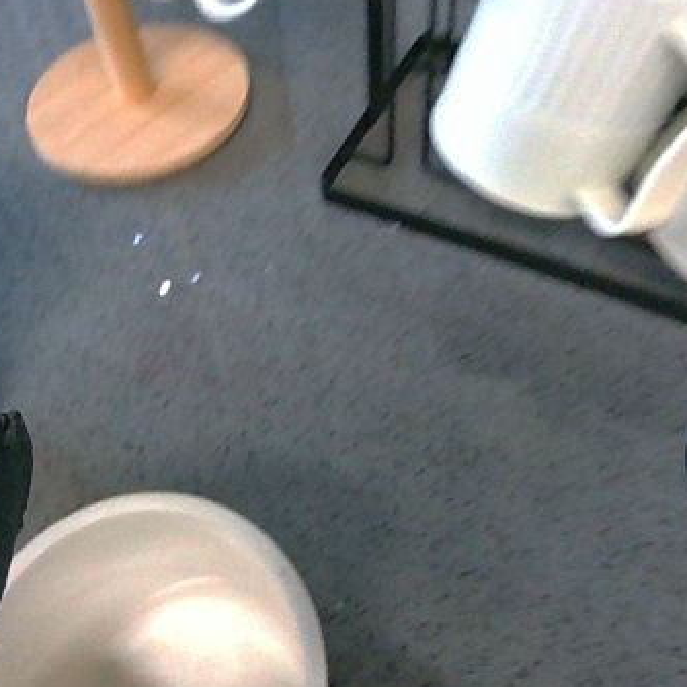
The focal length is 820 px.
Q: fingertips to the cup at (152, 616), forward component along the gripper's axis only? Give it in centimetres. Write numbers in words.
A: Ten centimetres
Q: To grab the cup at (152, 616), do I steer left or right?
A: Left
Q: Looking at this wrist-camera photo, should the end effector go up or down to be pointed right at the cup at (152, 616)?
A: Down
